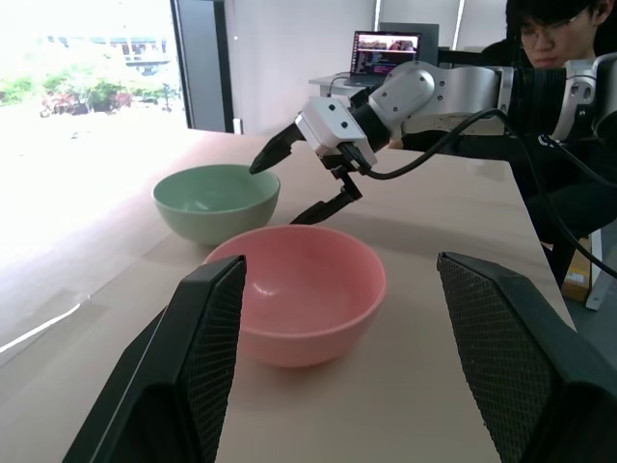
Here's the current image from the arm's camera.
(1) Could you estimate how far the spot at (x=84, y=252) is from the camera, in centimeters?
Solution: approx. 40.8 cm
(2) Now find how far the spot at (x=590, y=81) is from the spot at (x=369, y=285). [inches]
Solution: approx. 9.7 in
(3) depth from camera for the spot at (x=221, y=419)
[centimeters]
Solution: approx. 7.8 cm
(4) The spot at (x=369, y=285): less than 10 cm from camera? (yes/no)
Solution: no
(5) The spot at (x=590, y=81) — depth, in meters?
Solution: approx. 0.306 m
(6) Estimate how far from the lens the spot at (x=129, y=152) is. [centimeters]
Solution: approx. 70.6 cm
